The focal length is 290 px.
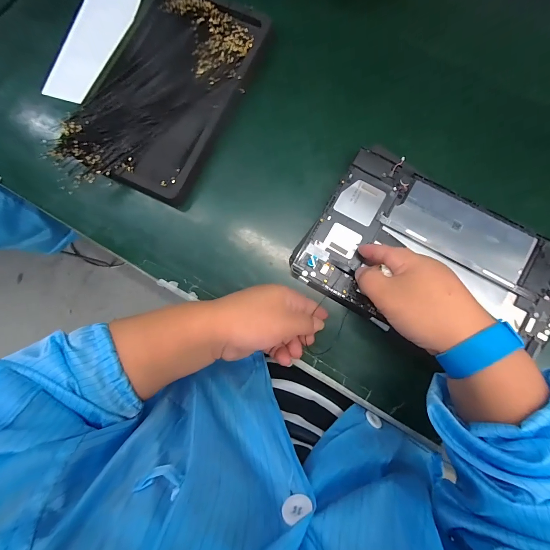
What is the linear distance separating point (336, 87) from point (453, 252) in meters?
0.22

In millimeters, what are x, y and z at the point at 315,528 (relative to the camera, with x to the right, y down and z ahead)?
(25, 158, 188)

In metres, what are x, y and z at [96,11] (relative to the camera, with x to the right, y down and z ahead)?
(-0.227, -0.336, 0.371)

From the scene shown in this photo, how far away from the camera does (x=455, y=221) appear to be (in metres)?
0.29

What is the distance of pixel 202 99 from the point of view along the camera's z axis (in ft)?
1.09

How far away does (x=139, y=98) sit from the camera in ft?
1.08

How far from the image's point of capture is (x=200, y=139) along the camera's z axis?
1.088ft

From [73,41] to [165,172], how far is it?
229mm

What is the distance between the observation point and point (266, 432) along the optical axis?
252mm

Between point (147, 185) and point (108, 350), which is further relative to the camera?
point (147, 185)

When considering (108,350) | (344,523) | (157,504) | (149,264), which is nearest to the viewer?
(157,504)

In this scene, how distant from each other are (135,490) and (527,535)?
0.23 metres

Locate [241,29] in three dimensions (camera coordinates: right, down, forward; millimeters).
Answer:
(-39, -291, 341)

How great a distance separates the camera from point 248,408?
273 millimetres

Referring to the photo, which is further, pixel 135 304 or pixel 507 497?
pixel 135 304

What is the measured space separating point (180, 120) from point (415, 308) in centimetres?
31.3

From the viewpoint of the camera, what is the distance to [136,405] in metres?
0.24

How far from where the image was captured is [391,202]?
0.969ft

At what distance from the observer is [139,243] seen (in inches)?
13.00

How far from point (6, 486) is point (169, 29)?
0.43 m

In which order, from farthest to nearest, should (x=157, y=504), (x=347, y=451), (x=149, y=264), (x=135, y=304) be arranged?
(x=135, y=304)
(x=149, y=264)
(x=347, y=451)
(x=157, y=504)

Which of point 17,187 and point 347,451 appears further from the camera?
point 17,187

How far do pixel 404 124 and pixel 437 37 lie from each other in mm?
120
